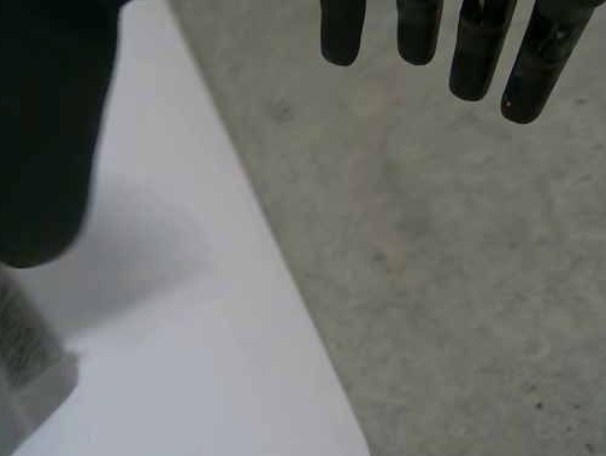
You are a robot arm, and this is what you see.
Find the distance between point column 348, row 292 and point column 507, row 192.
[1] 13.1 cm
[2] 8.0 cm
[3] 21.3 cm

[3]

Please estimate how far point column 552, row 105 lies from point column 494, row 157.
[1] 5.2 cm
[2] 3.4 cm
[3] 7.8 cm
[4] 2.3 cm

[3]

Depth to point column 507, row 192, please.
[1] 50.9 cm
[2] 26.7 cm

[1]

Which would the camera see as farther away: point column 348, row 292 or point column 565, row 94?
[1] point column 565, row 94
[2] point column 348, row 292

[2]

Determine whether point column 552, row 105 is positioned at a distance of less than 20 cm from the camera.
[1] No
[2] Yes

[1]

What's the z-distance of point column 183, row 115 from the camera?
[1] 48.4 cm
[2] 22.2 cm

[1]

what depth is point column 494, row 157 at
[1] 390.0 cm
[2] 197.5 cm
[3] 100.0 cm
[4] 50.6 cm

[4]

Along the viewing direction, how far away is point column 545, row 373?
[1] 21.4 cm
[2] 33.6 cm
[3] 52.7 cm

[3]

